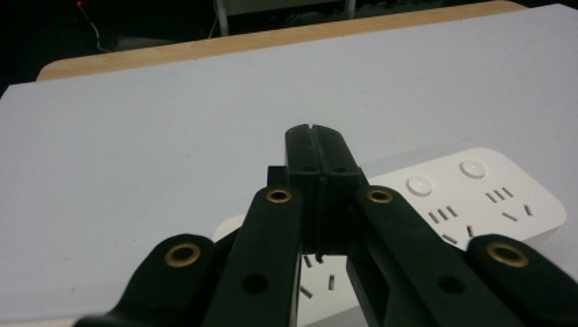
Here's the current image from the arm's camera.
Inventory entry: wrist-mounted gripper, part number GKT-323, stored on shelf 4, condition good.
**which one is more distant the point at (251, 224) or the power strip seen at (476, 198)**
The power strip seen at (476, 198)

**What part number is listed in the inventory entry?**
The part number listed is GKT-323.

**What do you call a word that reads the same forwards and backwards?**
A palindrome

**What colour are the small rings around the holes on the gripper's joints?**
Gold or brass

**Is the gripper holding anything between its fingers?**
No, its fingers are closed together and nothing can be seen held between them.

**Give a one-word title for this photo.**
Gripper

